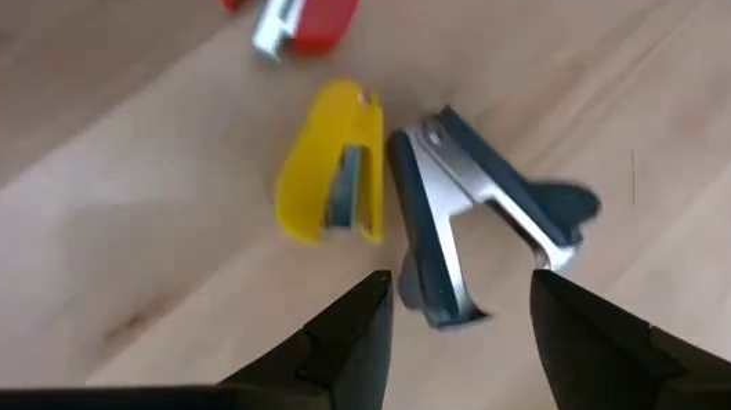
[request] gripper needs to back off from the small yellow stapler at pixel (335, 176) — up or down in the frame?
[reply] down
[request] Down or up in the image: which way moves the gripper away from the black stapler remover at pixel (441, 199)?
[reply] down
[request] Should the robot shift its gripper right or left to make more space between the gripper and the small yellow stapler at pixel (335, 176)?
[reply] right
